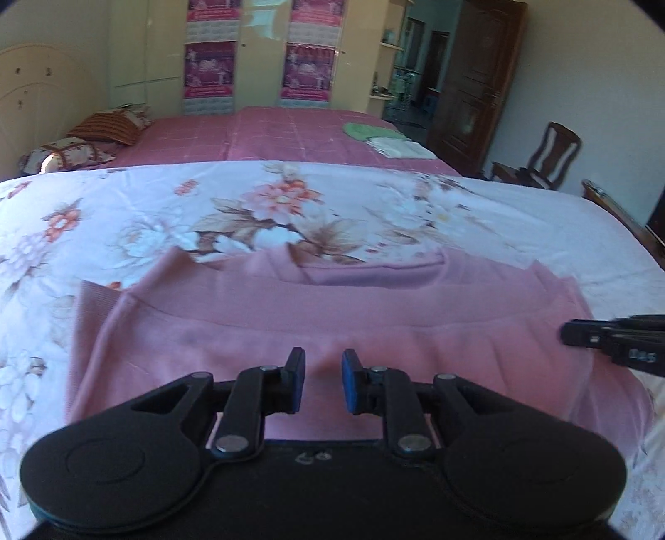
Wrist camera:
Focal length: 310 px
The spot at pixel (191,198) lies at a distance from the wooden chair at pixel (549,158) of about 2709 mm.
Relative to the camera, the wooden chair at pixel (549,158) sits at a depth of 1905 mm.
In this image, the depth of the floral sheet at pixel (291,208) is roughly 346 mm.
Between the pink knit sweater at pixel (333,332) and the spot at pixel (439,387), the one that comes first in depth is the spot at pixel (439,387).
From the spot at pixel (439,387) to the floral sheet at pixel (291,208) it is 292 mm.
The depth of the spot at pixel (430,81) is 3960 mm.
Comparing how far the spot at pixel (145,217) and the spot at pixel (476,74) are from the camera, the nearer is the spot at pixel (145,217).
